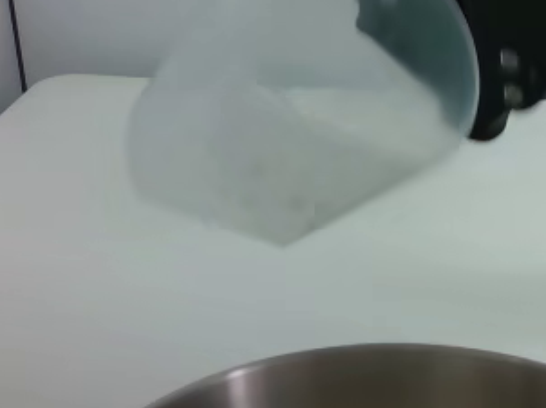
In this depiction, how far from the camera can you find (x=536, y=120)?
0.742 meters

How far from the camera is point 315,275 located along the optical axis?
0.581 meters

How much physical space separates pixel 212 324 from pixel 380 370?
194mm

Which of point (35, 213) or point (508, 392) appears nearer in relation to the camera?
point (508, 392)

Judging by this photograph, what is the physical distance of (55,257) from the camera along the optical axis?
0.606 metres

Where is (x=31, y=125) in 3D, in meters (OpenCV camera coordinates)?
(-0.166, -0.054, 0.764)

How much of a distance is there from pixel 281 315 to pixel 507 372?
0.676 feet

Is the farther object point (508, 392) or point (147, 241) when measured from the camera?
point (147, 241)

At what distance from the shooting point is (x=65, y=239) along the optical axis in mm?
624

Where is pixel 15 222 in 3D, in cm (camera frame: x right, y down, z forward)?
(-14.9, 1.1, 64.3)

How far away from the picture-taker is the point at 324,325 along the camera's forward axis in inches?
21.20

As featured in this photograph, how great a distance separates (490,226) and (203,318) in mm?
178

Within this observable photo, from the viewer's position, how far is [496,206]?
0.639m

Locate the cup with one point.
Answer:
[433, 38]

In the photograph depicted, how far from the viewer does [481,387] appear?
14.08 inches

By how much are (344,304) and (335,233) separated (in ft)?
0.231

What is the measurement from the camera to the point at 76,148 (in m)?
0.730
